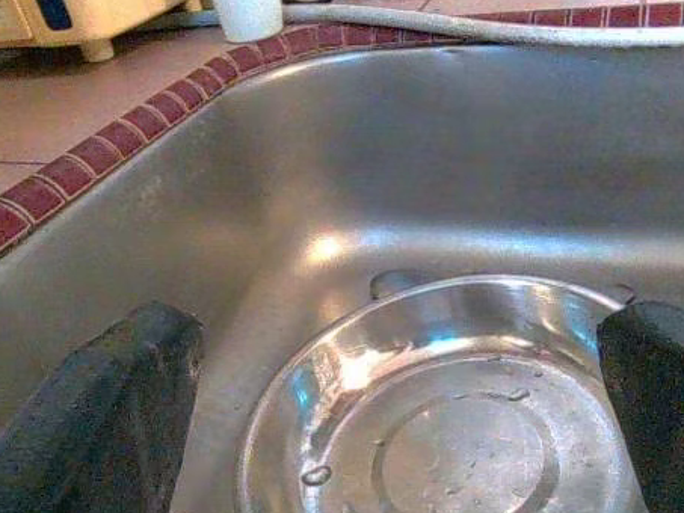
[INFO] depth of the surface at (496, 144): 37 cm
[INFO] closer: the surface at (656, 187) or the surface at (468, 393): the surface at (468, 393)
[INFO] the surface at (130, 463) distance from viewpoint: 7 cm
